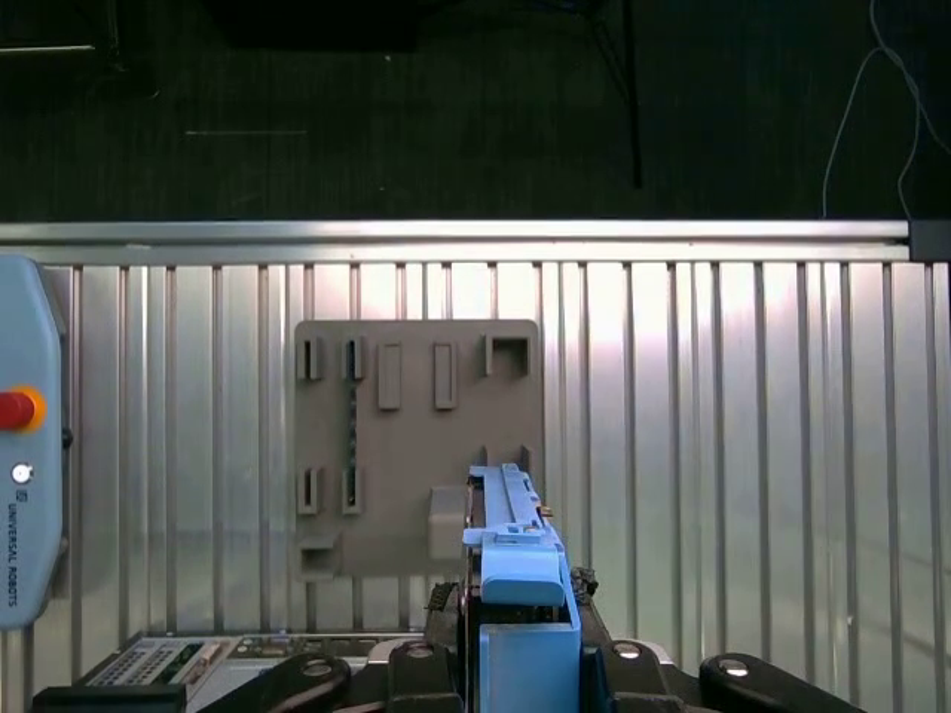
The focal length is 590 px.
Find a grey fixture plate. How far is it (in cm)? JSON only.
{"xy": [394, 447], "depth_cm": 49.9}
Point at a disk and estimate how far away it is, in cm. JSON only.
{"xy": [508, 542], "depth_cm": 14.8}
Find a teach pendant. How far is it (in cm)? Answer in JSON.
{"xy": [23, 476], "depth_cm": 45.3}
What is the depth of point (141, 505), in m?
0.497
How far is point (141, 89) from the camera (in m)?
1.288
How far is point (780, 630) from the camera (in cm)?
52.1
